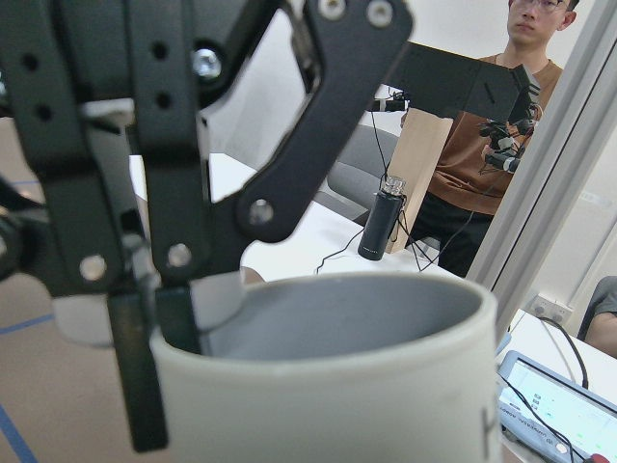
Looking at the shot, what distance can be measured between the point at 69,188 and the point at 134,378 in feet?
0.148

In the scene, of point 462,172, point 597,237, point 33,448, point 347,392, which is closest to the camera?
point 347,392

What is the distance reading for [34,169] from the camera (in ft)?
0.289

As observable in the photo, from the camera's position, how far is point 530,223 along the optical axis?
0.452m

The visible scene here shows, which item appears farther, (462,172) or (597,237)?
(597,237)

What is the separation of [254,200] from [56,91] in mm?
44

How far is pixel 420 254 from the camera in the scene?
138.7 cm

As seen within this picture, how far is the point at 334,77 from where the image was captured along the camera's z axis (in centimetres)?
9.5

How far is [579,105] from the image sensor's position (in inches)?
16.19

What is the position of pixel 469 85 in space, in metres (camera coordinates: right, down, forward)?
(0.383, -0.347, 1.071)

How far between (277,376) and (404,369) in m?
0.024

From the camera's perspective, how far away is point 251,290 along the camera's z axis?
5.71 inches

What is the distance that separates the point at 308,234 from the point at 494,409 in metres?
1.142

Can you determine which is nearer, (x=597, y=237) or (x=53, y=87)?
(x=53, y=87)

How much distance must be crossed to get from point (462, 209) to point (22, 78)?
5.117 feet

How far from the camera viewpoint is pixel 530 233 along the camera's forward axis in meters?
0.453

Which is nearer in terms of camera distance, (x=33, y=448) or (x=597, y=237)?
(x=33, y=448)

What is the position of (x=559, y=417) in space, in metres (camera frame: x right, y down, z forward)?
(0.421, 0.315, 0.748)

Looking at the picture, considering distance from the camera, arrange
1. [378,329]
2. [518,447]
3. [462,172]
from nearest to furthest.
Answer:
1. [378,329]
2. [518,447]
3. [462,172]

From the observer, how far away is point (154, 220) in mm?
94

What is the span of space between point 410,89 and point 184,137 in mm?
1166

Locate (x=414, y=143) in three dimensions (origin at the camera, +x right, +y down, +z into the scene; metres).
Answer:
(0.277, -0.231, 1.185)

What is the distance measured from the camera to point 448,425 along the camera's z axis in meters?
0.091
